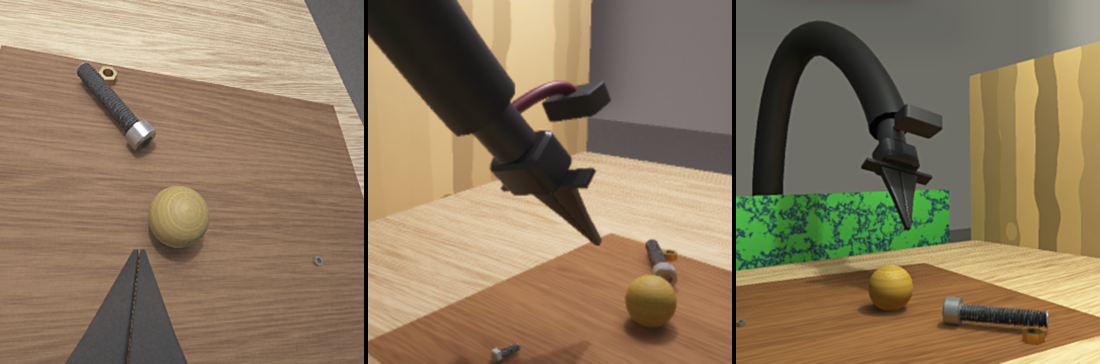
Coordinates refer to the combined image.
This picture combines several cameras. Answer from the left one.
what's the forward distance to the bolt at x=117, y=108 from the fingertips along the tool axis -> Still 14.9 cm.
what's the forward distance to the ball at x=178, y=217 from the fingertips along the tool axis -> Still 5.8 cm.
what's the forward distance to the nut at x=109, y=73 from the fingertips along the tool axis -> Still 20.1 cm.
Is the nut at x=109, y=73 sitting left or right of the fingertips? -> The nut at x=109, y=73? left.
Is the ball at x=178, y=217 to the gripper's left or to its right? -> Right, no doubt.
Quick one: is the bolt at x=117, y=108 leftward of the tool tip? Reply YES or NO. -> YES.
